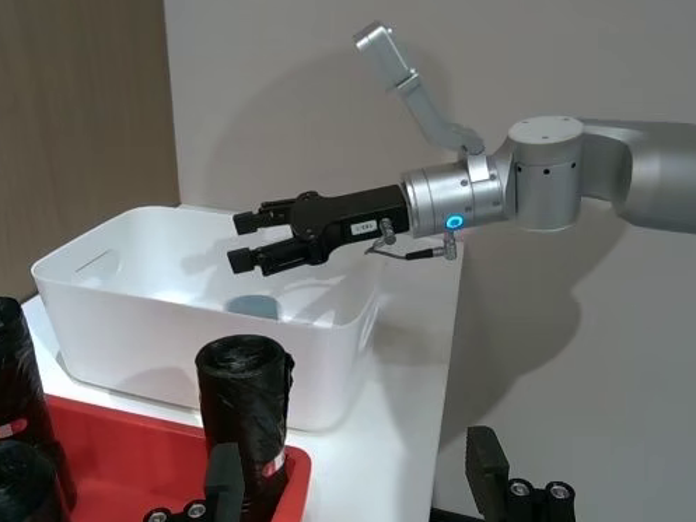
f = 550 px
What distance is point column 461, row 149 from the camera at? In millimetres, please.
From the lens, point column 461, row 149 is about 436 millimetres away.
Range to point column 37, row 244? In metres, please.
The camera sees point column 37, row 244 at a depth of 0.648 metres.
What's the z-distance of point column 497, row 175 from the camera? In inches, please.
Point column 497, row 175 appears at a camera distance of 17.2 inches.
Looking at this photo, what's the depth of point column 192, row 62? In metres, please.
Looking through the camera, point column 192, row 62 is about 0.859 metres away.
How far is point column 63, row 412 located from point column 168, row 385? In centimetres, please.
The actual distance between point column 63, row 412 and point column 168, row 385 is close to 10.4 centimetres.
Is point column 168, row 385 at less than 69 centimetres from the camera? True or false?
True.
